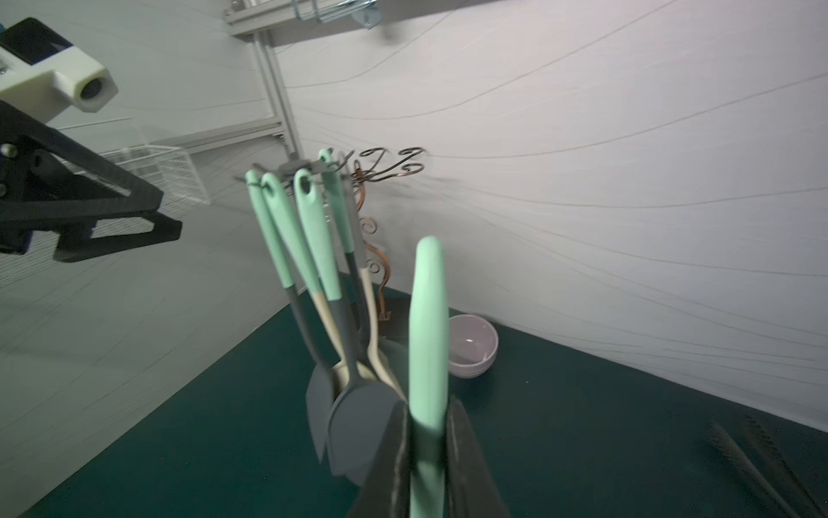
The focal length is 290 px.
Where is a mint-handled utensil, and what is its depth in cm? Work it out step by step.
Position in the image: (429, 299)
Endpoints: (409, 377), (447, 377)
Apparent size = 447 - 409 = 38 px
True size ≈ 1.0 cm
Distance = focal length × true size / apparent size = 290 × 1.0 / 38 = 7.6 cm
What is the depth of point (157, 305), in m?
0.56
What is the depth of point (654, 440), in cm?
43.2
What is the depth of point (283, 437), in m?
0.48
